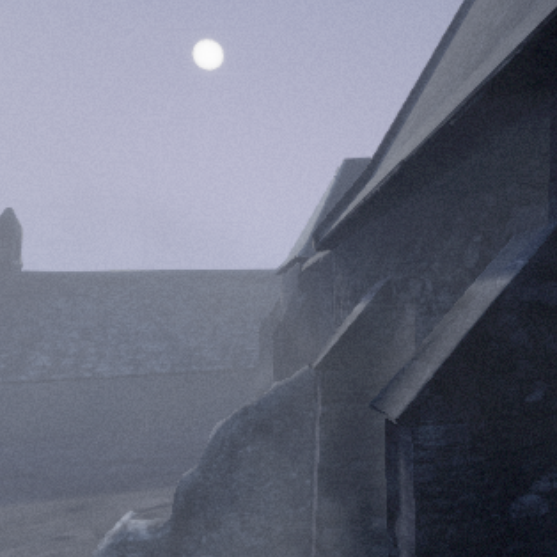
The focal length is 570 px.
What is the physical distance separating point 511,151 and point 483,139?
0.56m

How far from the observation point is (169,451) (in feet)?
89.8

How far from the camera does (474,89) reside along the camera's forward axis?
3590 mm

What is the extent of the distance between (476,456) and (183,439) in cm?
2808

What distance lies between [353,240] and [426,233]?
157 inches

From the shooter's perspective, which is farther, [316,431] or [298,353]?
[298,353]

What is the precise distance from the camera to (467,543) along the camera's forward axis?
3.28m

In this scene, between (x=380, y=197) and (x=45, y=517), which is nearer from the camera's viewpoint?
(x=380, y=197)

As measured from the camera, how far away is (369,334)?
300 inches

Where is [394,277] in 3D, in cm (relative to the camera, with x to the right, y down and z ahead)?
(158, -3, 749)

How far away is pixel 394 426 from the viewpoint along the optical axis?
366 centimetres

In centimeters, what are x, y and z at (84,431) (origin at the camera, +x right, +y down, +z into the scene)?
(-971, 781, 3376)

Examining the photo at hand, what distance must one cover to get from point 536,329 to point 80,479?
2289 centimetres

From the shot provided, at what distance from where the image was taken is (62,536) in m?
17.4

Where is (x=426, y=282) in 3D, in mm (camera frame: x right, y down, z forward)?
(1674, 42, 6186)

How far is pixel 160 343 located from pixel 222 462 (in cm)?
2550

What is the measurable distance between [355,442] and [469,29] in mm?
7693

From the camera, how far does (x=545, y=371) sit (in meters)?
3.34

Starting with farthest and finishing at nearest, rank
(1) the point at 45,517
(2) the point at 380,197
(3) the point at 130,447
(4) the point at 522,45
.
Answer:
(3) the point at 130,447 → (1) the point at 45,517 → (2) the point at 380,197 → (4) the point at 522,45

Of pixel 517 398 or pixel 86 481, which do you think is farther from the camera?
pixel 86 481

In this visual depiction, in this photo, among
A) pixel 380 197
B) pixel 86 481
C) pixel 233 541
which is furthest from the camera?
pixel 86 481

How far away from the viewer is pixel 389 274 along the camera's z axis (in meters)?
7.75

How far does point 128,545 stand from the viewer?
10727mm
